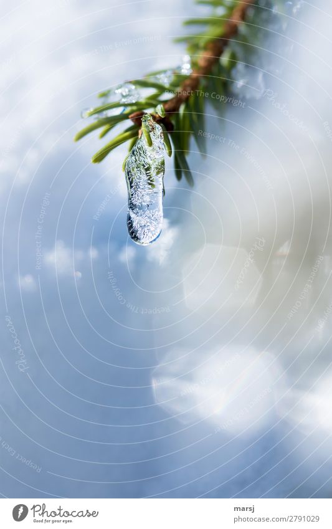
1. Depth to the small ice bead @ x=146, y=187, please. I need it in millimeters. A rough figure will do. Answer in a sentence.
It's 102 mm away.
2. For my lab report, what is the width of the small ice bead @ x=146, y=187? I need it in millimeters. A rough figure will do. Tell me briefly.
8 mm or so.
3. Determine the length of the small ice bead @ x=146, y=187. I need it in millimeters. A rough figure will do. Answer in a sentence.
It comes to about 28 mm.
